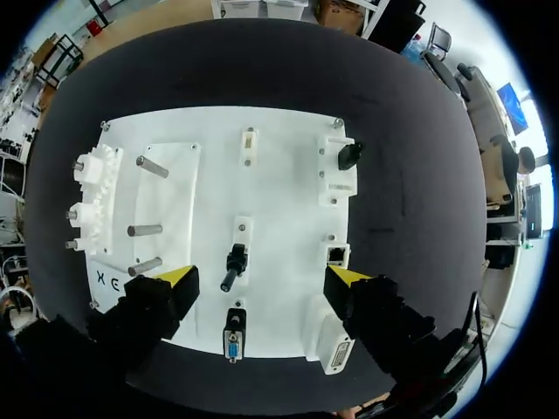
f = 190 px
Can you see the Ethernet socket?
Yes
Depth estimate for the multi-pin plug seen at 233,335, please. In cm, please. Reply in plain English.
The multi-pin plug seen at 233,335 sits about 10.4 cm away.
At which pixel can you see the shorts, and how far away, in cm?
I can't see the shorts here.
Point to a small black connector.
234,263
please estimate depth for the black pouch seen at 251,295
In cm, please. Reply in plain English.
I'd need a view that shows the black pouch, and this one doesn't.
